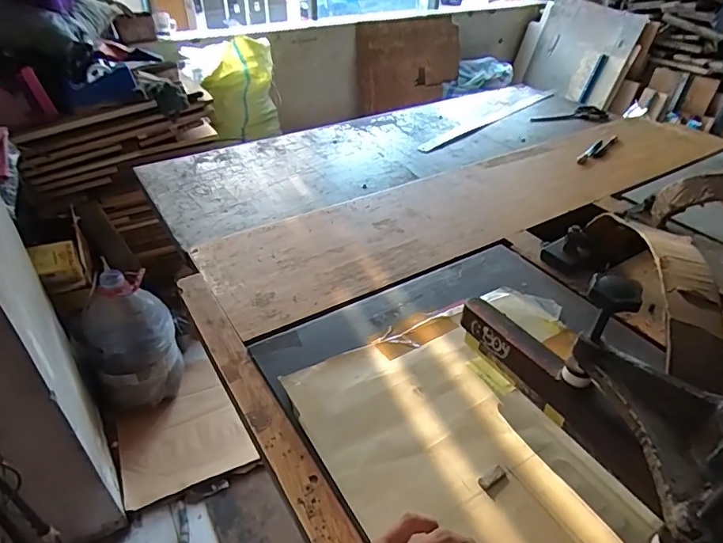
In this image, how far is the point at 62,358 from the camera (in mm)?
1118

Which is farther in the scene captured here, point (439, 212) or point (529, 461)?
point (439, 212)

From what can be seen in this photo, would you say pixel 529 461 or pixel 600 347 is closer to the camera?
pixel 600 347

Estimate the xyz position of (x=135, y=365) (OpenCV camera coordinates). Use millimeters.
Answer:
(-635, 264, 1355)

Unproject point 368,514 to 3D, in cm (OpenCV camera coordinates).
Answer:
(0.5, 19.6, 38.9)

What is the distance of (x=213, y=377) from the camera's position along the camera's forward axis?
1.553 metres

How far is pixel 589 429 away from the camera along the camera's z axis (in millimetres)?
404

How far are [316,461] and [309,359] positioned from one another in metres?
0.114

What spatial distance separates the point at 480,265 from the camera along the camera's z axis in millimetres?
662

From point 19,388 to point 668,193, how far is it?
1.102 meters

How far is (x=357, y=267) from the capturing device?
65.7 cm

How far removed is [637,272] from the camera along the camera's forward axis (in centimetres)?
66.3

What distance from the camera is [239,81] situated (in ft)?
6.521

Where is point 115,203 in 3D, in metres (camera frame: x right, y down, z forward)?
(-0.778, -0.216, 1.522)

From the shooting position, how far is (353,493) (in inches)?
15.87

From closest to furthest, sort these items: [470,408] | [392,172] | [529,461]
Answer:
[529,461] → [470,408] → [392,172]

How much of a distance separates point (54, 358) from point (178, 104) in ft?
2.685

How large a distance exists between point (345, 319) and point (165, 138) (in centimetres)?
126.3

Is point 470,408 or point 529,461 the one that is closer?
point 529,461

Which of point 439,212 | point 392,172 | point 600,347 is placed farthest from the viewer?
point 392,172

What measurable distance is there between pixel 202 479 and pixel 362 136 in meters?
0.979

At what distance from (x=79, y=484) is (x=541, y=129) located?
1.287 meters

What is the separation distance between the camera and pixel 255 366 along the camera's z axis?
1.693 ft
